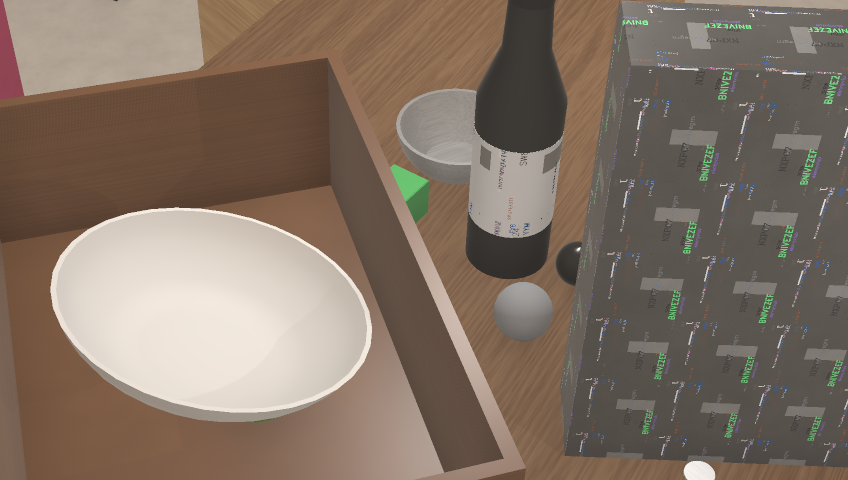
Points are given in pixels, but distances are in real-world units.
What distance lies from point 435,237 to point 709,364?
0.879 ft

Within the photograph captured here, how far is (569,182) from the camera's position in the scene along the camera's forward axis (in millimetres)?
999

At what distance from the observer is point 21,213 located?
914 millimetres

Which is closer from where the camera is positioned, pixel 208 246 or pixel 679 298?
pixel 679 298

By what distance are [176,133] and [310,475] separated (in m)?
0.27

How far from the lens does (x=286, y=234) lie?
31.66 inches

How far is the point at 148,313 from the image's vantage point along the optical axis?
2.509ft

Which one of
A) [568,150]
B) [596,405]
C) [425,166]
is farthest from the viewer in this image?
[568,150]

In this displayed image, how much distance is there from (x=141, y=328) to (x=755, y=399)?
1.189 ft

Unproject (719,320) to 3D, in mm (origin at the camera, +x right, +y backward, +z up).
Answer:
(164, -718, -45)

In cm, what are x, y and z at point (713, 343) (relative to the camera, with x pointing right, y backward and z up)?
(16.4, -73.0, -5.8)

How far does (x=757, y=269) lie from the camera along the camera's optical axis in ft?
2.27

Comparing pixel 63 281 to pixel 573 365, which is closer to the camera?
pixel 63 281

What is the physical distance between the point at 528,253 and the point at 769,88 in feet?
1.04

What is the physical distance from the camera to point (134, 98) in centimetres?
87.8

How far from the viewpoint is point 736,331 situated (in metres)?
0.72

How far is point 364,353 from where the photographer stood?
72.9cm
